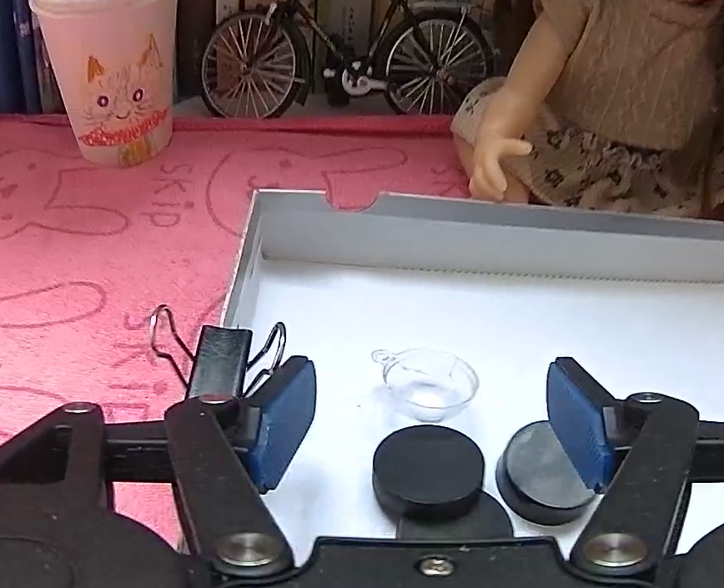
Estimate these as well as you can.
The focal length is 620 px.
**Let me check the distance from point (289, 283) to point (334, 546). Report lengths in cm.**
18.8 cm

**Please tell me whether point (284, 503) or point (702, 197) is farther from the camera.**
point (702, 197)

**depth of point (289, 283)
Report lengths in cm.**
24.9 cm

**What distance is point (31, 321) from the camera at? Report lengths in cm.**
22.6 cm

